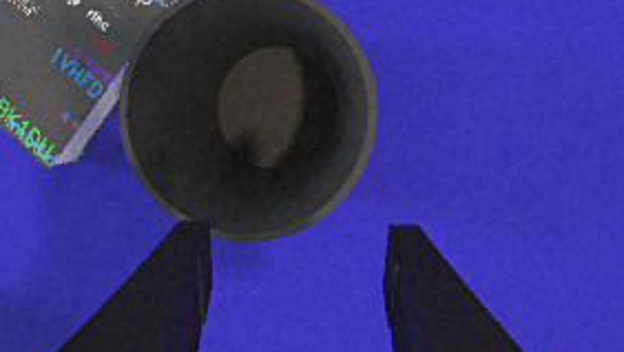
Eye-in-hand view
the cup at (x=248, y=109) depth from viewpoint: 316 millimeters
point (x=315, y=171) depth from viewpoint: 287 millimeters
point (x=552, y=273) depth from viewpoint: 317 millimeters
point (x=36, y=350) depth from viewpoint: 345 millimeters
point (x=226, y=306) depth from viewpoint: 332 millimeters
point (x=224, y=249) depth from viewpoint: 329 millimeters
